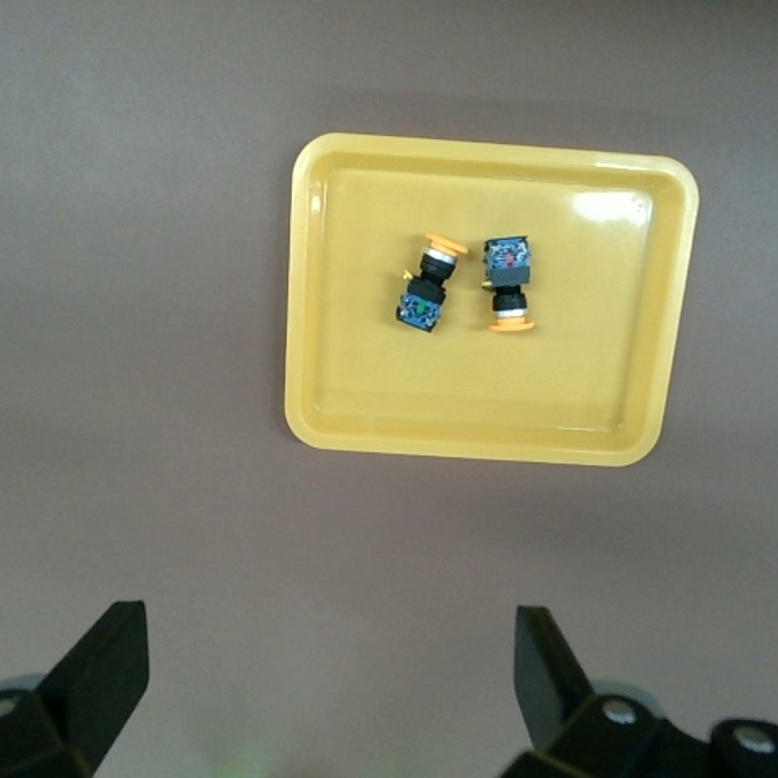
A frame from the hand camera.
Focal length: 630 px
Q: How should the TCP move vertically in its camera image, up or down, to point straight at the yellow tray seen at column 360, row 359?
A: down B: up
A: B
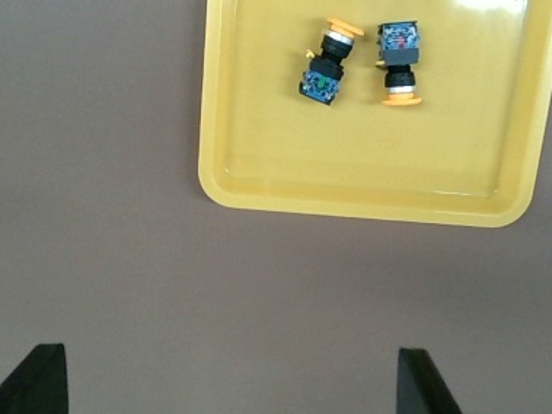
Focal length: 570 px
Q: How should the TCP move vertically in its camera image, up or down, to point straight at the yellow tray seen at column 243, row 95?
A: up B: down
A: A
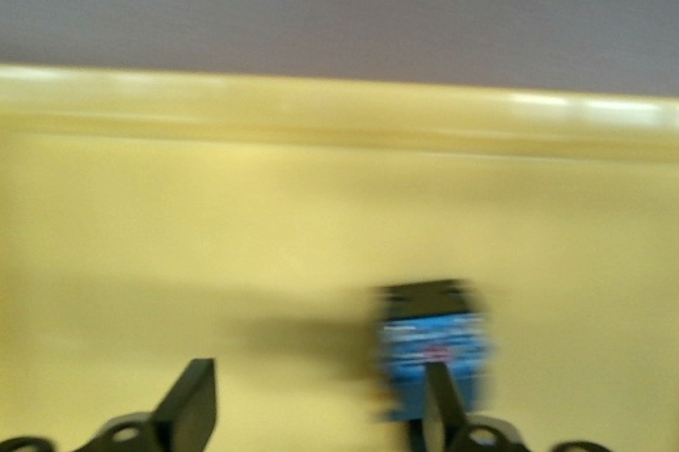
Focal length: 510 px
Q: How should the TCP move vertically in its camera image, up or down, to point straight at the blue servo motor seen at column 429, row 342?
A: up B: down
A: A
